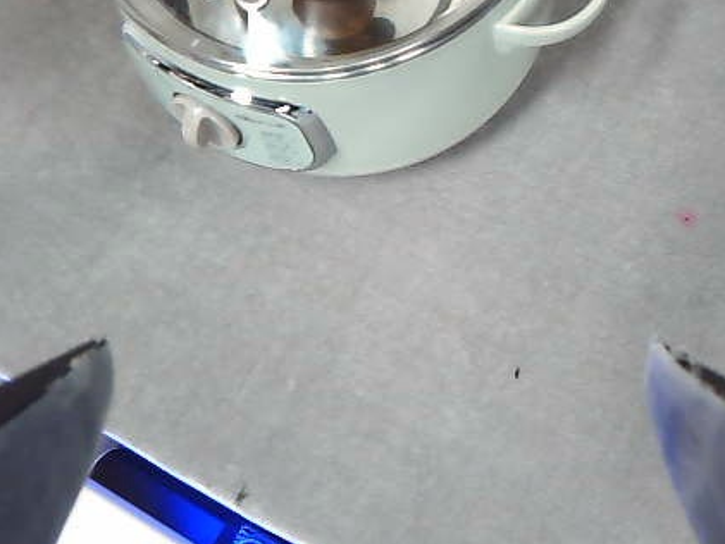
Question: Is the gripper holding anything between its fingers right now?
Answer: No, the gap between the fingers is empty.

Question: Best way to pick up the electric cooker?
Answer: By its side handles, keeping it level

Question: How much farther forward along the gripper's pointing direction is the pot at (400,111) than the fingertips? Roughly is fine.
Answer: ~26 cm

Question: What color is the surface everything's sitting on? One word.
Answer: Gray

